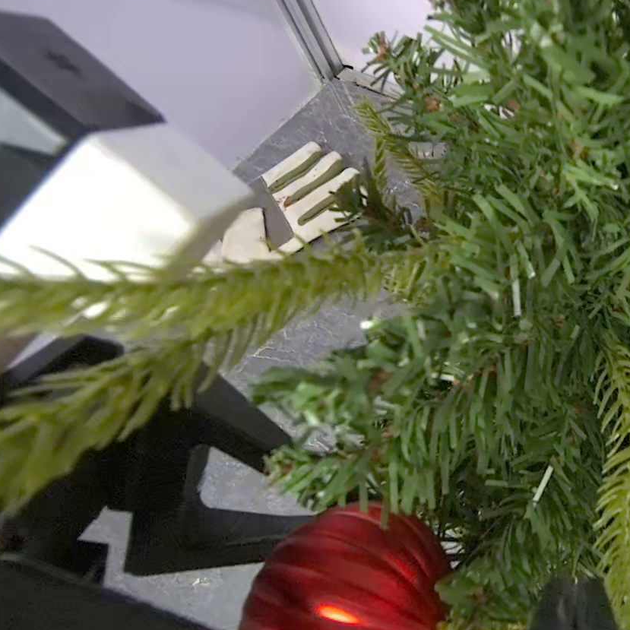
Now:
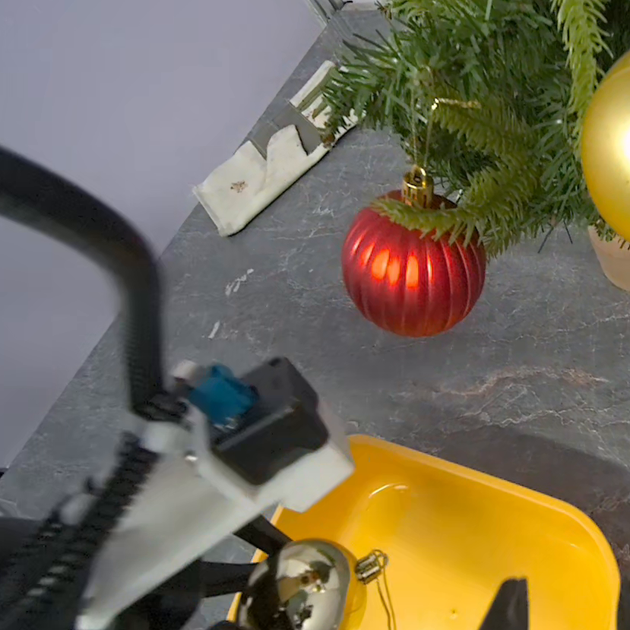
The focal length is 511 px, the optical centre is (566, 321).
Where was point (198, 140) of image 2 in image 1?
hidden
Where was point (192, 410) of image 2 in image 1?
moved
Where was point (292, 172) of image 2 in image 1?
[249, 260]
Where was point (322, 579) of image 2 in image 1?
out of view
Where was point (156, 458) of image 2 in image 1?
moved
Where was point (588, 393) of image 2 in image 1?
out of view
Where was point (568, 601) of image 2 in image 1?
out of view
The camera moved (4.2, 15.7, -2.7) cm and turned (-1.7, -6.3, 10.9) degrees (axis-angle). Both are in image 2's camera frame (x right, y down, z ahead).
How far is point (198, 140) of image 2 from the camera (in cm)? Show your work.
Match in image 1: hidden, so can't triangulate
Depth by eye ≈ 68.0 cm
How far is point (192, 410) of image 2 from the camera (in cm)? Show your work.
Match in image 1: it moved, so can't triangulate
Depth by eye ≈ 16.6 cm
